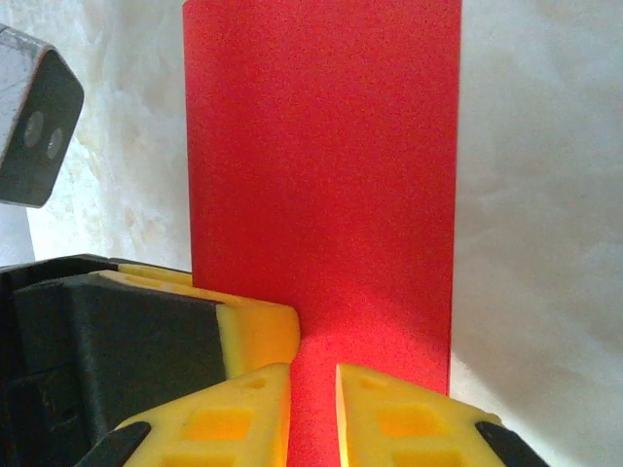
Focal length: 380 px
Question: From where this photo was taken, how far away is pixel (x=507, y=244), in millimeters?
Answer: About 83mm

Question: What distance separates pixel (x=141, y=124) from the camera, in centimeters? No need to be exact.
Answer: About 20cm

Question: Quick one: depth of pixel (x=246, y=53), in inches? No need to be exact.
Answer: About 5in

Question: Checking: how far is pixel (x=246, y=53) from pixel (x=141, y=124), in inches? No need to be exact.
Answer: About 4in

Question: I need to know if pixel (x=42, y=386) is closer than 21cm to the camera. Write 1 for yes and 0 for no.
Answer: 1

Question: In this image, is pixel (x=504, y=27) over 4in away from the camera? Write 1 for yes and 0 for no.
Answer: 0

